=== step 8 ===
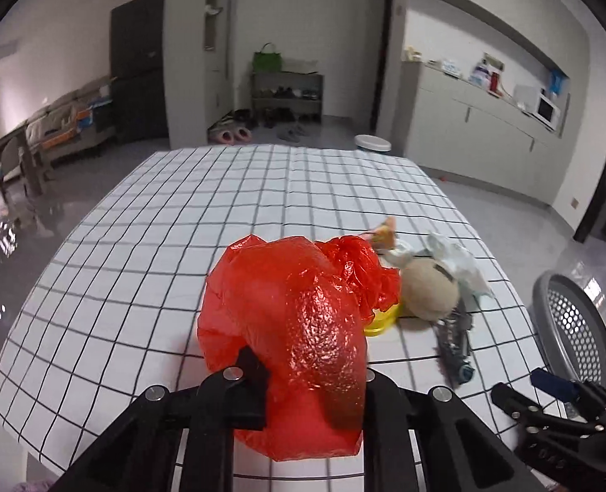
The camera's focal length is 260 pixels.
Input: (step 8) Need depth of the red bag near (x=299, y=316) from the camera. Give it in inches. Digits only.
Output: 3.0
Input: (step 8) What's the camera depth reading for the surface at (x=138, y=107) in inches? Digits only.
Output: 78.6
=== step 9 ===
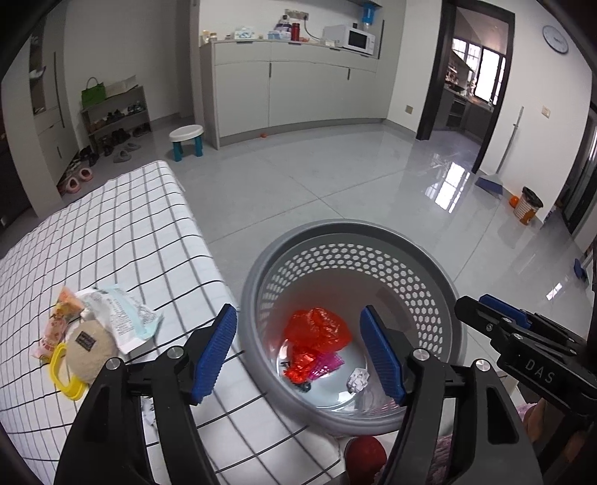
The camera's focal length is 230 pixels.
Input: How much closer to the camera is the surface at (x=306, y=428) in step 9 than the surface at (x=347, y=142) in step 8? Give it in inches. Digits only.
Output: 79.2
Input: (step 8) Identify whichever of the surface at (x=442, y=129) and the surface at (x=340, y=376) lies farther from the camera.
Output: surface at (x=442, y=129)
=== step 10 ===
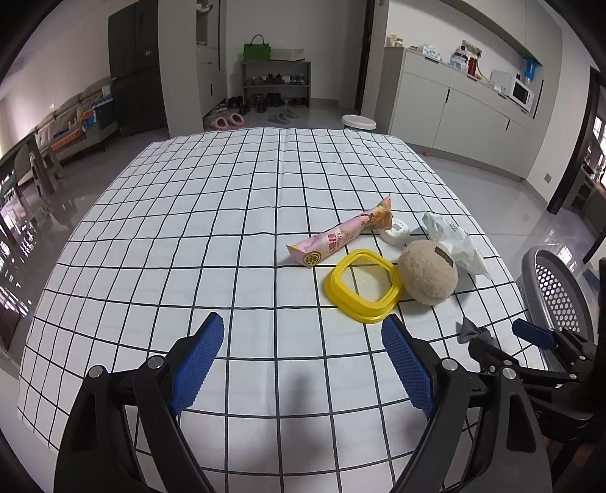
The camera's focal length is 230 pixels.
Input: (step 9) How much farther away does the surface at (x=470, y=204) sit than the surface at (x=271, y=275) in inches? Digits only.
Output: 41.1
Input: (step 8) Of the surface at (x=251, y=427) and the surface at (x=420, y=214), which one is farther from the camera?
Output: surface at (x=420, y=214)
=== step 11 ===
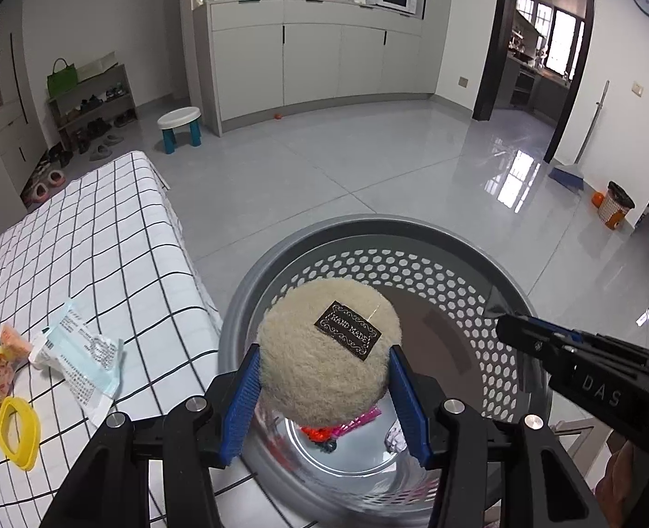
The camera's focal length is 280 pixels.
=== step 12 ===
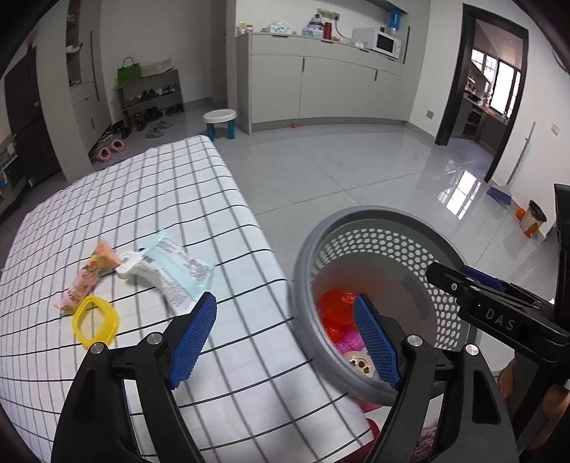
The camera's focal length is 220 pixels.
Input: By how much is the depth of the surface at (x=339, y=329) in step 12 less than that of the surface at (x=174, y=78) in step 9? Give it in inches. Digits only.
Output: 58.7
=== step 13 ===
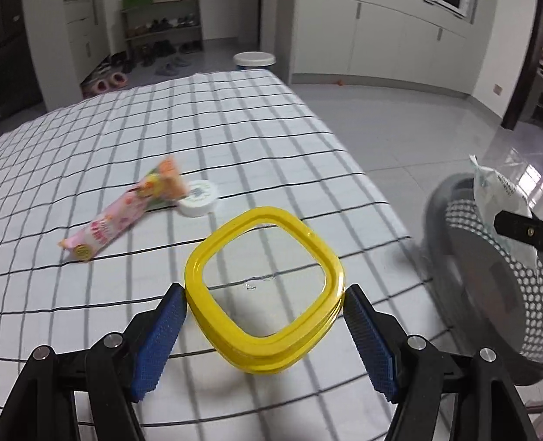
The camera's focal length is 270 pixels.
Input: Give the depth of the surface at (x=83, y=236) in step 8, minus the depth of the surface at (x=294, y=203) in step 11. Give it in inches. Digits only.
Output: -29.8
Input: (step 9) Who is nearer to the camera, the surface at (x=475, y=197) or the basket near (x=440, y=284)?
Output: basket near (x=440, y=284)
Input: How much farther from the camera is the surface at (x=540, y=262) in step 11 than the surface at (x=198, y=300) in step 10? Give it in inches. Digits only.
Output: 27.8
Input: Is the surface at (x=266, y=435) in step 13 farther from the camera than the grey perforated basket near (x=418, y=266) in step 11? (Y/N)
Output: N
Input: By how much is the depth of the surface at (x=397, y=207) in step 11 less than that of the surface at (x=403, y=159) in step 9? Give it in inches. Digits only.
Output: 23.9
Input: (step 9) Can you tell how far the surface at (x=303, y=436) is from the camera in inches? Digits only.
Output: 5.9
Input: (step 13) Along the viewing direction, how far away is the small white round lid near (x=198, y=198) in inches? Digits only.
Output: 9.4
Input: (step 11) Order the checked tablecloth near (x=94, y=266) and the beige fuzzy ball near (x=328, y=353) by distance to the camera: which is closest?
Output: beige fuzzy ball
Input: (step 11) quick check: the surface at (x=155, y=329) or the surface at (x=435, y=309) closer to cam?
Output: surface at (x=155, y=329)
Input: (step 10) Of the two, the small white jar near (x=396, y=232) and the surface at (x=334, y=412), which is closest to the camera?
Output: surface at (x=334, y=412)
